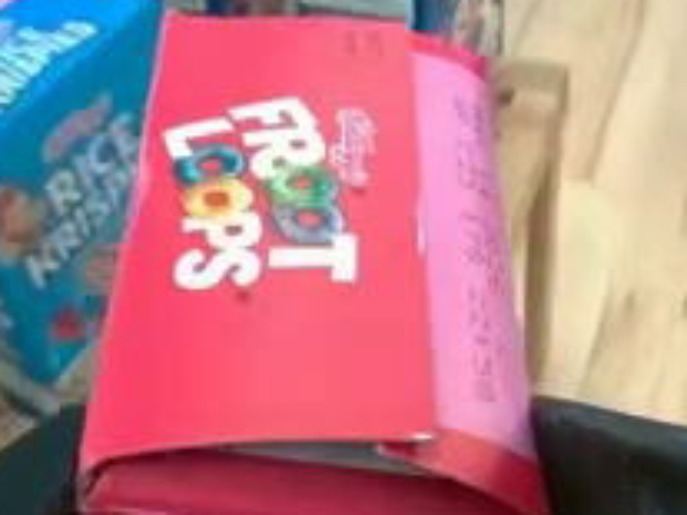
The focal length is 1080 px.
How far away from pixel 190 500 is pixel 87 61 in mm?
172

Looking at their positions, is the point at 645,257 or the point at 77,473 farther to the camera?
the point at 645,257

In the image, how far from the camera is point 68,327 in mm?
269

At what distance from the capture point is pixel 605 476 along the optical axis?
0.086m

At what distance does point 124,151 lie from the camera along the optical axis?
10.26 inches

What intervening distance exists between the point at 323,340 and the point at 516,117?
0.327 metres

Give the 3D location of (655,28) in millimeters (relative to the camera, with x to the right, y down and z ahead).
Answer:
(204, -153, 748)

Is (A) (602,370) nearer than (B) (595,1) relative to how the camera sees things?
Yes

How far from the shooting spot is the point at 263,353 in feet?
0.319

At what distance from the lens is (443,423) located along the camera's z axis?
9.6cm

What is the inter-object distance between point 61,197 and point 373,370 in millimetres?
168

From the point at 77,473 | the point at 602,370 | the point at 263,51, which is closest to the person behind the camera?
the point at 77,473

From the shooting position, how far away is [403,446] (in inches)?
3.68

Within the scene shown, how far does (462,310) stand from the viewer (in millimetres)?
106

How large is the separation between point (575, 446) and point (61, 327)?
0.198 metres

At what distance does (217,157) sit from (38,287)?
15.4cm

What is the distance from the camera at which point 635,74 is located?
714 mm

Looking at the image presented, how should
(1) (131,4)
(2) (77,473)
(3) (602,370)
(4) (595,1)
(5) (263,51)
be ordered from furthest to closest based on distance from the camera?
1. (4) (595,1)
2. (3) (602,370)
3. (1) (131,4)
4. (5) (263,51)
5. (2) (77,473)

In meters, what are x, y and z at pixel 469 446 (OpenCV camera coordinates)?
(0.011, 0.016, 0.095)

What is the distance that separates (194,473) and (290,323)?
0.056 feet

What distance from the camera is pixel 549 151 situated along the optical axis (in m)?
0.420

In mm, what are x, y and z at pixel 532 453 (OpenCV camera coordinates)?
(16, 17, 96)
